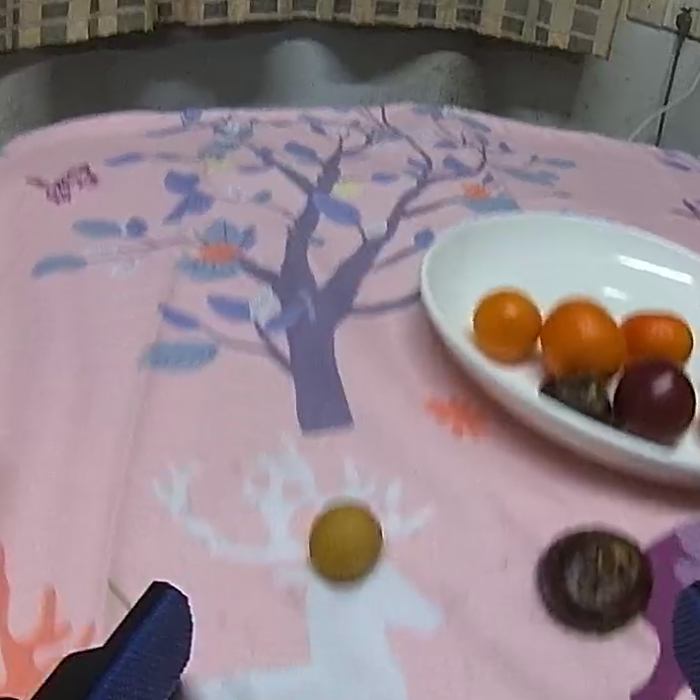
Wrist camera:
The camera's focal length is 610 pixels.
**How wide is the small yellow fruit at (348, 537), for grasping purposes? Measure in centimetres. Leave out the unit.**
2.5

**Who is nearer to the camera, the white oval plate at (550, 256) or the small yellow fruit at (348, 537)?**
small yellow fruit

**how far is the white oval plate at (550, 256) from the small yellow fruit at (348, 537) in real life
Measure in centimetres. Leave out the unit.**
27.0

